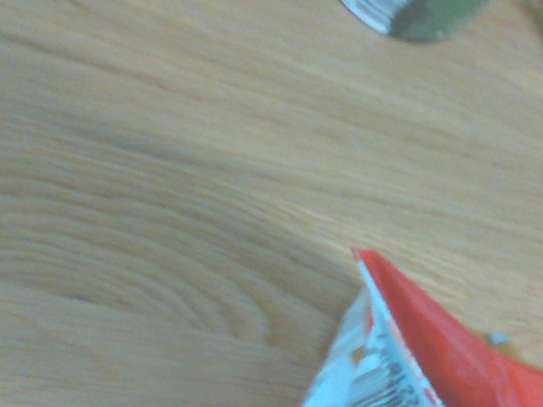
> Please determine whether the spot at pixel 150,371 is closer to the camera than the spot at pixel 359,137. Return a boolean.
True
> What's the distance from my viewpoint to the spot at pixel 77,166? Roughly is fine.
287 millimeters.
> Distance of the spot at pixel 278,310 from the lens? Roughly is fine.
298 millimeters.
